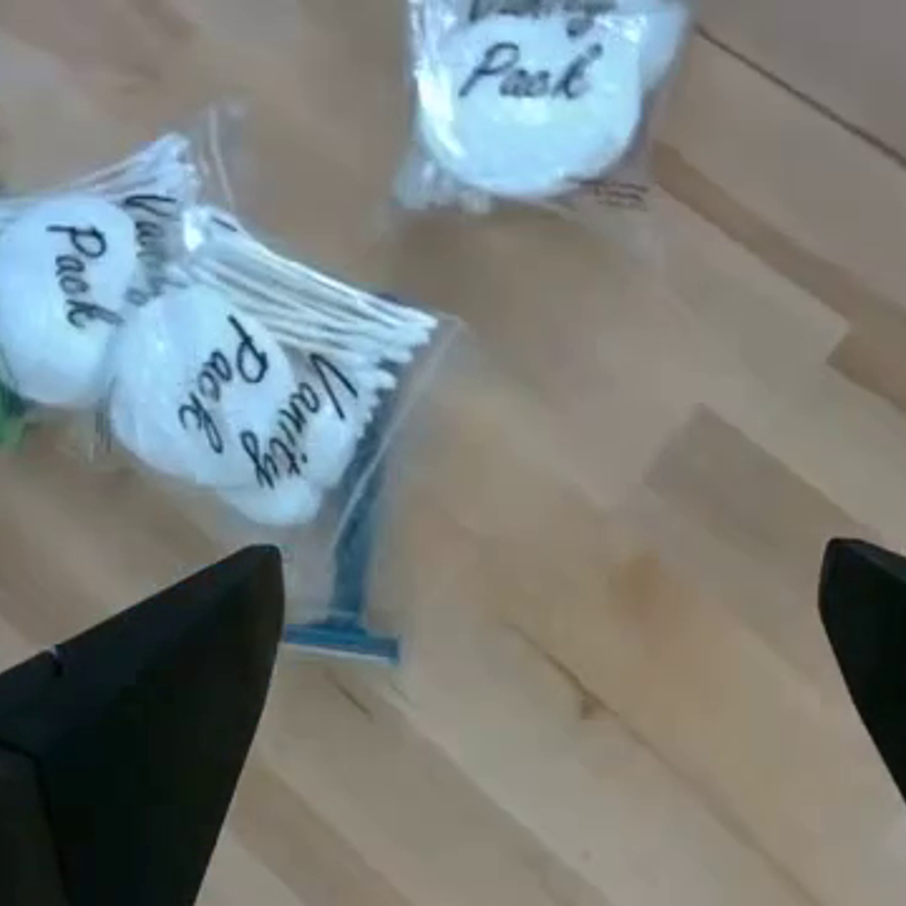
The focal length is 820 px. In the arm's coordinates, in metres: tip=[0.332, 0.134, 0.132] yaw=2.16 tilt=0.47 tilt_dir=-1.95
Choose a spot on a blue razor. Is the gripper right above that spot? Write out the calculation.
Blue razor: at (351, 575)
Going straight down, the gripper lands at: (658, 523)
Offset right in the image: about -0.097 m
Offset up in the image: about -0.019 m
Image right, in the arm's axes = (cos(yaw), sin(yaw)) = (cos(2.16), sin(2.16)) = (-0.556, 0.831)
Image up, in the arm's axes = (-sin(yaw), cos(yaw)) = (-0.831, -0.556)
Move = offset right * image right + offset up * image up = -0.097 * (-0.556, 0.831) + (-0.019) * (-0.831, -0.556) = (0.070, -0.070) m
New position = tip + move = (0.332, 0.134) + (0.070, -0.070) = (0.402, 0.064) m
Distance to move = sqrt(0.070^2 + (-0.070)^2) = 0.099 m
Lined up (within 0.02 m)? 0.099 >= 0.02, so no
